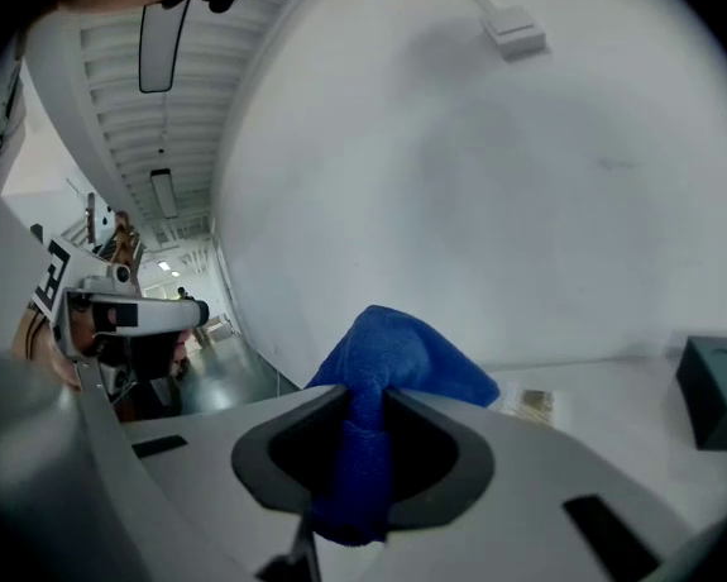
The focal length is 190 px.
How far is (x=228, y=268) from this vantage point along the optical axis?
244.6 cm

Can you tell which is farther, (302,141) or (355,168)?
(302,141)

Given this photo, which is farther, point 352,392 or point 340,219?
point 340,219

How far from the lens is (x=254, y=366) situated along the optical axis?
7.274ft

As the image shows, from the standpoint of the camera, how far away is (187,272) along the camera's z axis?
12.226 ft

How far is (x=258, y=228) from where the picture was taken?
1.057m

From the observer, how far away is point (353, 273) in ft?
1.874

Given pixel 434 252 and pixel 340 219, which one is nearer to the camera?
pixel 434 252

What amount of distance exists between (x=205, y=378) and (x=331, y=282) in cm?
293.6

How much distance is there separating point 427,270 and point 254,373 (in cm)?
244.9

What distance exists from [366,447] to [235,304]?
11.116ft

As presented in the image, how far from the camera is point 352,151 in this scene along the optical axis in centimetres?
43.7

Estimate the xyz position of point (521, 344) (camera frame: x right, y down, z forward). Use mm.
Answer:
(296, 99, 289)

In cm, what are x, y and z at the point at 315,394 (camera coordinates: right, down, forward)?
(-2.4, 5.1, 8.6)

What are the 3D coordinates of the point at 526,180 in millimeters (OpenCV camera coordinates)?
(256, -177, 223)

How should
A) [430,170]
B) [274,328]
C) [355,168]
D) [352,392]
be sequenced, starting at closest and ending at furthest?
[352,392]
[430,170]
[355,168]
[274,328]

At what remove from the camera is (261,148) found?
79.4cm

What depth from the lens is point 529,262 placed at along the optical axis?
256mm

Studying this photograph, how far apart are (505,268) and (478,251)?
5.6cm

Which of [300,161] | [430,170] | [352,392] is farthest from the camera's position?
[300,161]

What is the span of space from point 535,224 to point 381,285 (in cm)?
36.1

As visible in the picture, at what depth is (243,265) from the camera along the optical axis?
1.614 meters

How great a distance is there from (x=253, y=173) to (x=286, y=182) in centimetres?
46.4
